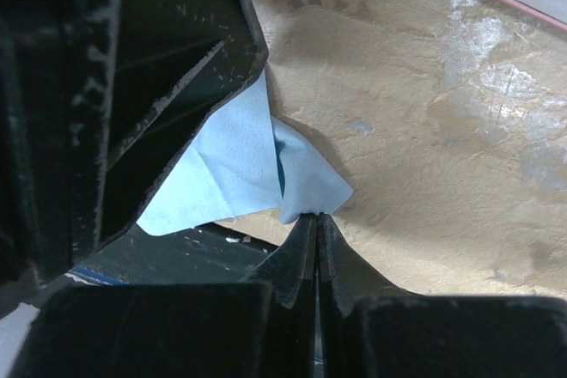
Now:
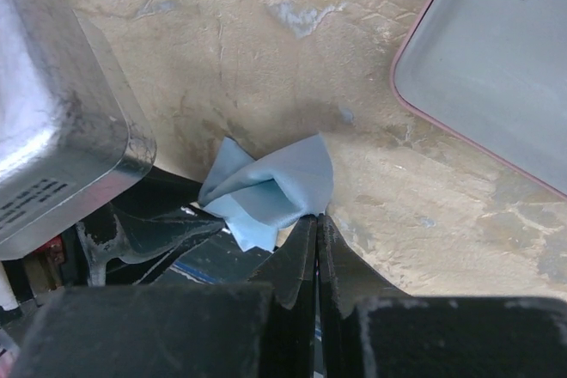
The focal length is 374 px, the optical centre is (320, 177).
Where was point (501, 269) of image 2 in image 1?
[472, 184]
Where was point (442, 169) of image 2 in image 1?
[367, 32]
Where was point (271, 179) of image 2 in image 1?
moved
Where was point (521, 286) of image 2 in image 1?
[503, 206]
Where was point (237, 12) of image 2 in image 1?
out of view
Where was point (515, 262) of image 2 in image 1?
[489, 168]
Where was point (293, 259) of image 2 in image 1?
on the gripper
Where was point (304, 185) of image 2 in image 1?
moved
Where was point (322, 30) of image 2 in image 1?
out of view
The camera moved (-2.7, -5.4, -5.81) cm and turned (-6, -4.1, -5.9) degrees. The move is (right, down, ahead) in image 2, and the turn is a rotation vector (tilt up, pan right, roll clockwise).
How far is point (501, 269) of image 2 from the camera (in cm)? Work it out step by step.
Same point in image 1: (472, 184)
Lens distortion: small
Corrected for the turn = (472, 184) rotated by (6, 4.1, 5.9) degrees = (505, 162)
Parallax in y = 162 - 269 = -107 px
Pixels from centre = 162 - 177 = -15 px
Depth = (focal length * move down - pixels from centre * move ahead) / parallax = (374 * (-5.4) - (-15) * (-5.81)) / (-107) = (-2019.6 - 87.15) / (-107) = -2106.75 / (-107) = 19.7 cm
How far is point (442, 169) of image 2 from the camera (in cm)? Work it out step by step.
Same point in image 1: (367, 32)
Lens distortion: small
Corrected for the turn = (367, 32) rotated by (6, 4.1, 5.9) degrees = (415, -10)
Parallax in y = -10 - 169 = -179 px
Pixels from centre = -10 - 177 = -187 px
Depth = (focal length * move down - pixels from centre * move ahead) / parallax = (374 * (-5.4) - (-187) * (-5.81)) / (-179) = (-2019.6 - 1086.47) / (-179) = -3106.07 / (-179) = 17.4 cm
